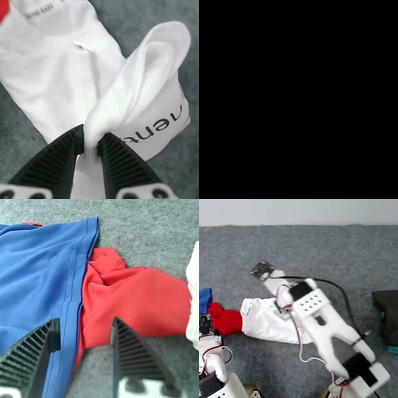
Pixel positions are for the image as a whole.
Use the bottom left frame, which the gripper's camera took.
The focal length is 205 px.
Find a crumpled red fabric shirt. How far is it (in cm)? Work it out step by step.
Pixel: (135, 298)
Endpoints: (82, 307), (188, 318)
Span in the image = sqrt((188 - 82)**2 + (318 - 307)**2) = 107 px
True span ~ 8.8 cm
Depth = focal length * true span / span in the image = 205 * 8.8 / 107 = 16.9 cm
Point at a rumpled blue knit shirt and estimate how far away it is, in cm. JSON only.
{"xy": [3, 284], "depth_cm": 22.2}
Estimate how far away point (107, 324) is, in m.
0.174
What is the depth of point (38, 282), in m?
0.216
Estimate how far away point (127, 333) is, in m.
0.113
